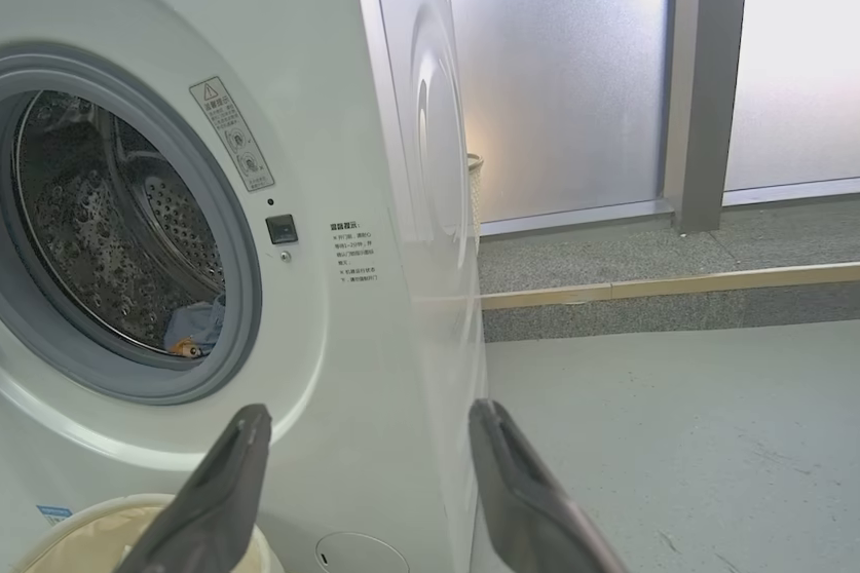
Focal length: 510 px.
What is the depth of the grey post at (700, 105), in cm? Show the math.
Physical size ≈ 13.0 cm
Opposite edges: (667, 104), (732, 107)
Apparent size = √((732 − 667)² + (107 − 104)²) = 65 px
Distance from the camera = focal length × physical size ÷ apparent size = 510 × 13.0 ÷ 65 = 102.0 cm
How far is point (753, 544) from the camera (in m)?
0.617
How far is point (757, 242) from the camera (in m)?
1.056
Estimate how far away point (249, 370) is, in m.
0.514
